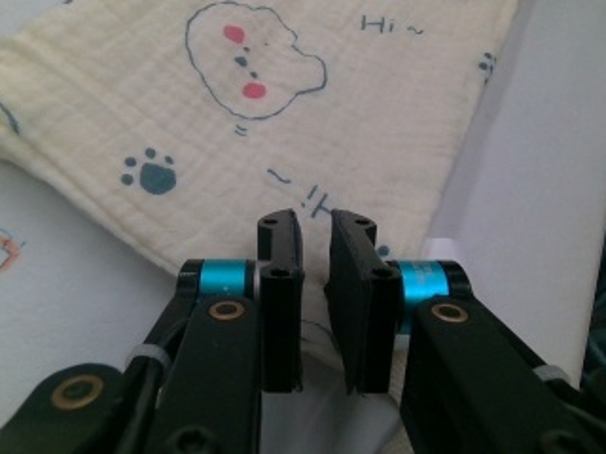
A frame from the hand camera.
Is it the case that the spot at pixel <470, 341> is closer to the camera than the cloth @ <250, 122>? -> Yes.
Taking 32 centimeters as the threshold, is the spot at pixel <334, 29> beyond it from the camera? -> No.
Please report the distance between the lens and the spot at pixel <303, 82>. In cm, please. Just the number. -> 14.9
